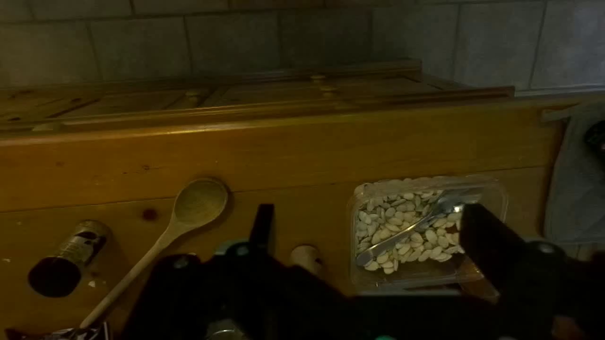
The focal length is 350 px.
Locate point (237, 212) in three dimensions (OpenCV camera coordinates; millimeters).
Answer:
(-86, 51, 444)

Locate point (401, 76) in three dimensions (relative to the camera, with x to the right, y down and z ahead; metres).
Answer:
(0.298, -0.298, 1.070)

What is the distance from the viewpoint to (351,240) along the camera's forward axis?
0.410m

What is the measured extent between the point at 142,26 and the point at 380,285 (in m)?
1.172

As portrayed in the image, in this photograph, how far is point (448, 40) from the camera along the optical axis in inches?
48.62

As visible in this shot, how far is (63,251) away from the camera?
0.376 meters

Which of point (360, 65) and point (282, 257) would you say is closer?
point (282, 257)

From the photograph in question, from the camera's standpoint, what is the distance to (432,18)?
1.203 meters

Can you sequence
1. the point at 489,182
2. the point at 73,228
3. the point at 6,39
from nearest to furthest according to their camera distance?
the point at 489,182 < the point at 73,228 < the point at 6,39

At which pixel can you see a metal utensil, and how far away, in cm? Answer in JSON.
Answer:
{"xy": [402, 234], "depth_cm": 42.8}

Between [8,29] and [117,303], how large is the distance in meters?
1.196

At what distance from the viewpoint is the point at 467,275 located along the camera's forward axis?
436 mm

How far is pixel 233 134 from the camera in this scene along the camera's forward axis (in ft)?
1.338

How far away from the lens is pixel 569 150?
17.07 inches

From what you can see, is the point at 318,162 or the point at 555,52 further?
the point at 555,52

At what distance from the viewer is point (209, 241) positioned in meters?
0.456

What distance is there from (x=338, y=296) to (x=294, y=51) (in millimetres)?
1230

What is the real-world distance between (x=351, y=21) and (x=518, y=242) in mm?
1204
